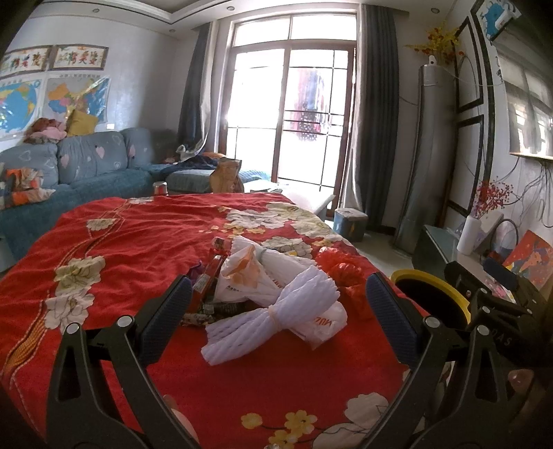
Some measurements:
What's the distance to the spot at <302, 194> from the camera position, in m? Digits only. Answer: 1.60
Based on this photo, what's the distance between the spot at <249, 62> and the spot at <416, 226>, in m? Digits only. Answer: 2.78
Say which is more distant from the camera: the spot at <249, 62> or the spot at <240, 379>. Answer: spot at <249, 62>
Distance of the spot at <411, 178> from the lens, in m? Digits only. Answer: 1.61
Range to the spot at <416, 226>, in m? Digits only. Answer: 1.61
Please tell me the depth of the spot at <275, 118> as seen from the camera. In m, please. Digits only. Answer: 2.42
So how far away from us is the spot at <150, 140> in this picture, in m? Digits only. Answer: 2.39
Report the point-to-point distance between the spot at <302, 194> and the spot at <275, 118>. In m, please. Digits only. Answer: 1.36
